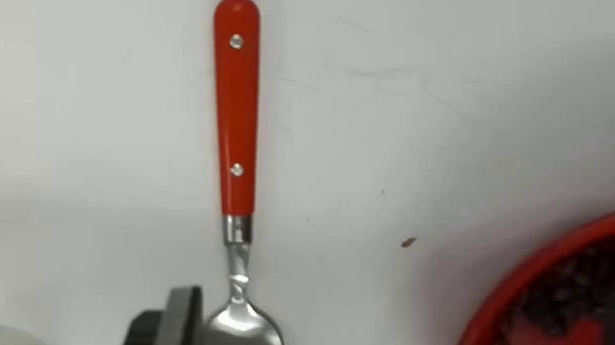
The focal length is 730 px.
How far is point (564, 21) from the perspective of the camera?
293mm

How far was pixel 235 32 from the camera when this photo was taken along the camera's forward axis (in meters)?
0.283

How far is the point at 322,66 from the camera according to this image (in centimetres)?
29.3

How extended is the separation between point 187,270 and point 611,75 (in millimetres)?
189

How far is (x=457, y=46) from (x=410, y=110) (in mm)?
30

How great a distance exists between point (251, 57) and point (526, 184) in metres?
0.125

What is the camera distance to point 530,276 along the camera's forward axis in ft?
0.925

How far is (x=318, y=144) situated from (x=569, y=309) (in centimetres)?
12.5

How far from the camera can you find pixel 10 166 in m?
0.297

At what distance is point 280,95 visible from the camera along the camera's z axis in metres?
0.295

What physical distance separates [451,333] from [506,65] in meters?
0.118

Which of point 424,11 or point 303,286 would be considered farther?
point 303,286

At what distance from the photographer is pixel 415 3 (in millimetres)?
289

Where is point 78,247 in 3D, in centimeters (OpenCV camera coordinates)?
(-9.9, 3.2, 30.8)

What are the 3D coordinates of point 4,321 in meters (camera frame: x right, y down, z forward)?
(-0.136, 0.067, 0.316)

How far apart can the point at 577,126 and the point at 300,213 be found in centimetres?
11.7

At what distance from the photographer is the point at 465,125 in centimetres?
30.2

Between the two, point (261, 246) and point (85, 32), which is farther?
point (261, 246)

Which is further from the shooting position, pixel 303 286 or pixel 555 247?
pixel 303 286

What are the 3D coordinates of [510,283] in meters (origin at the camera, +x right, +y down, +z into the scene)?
(0.077, 0.042, 0.280)

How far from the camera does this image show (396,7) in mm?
289
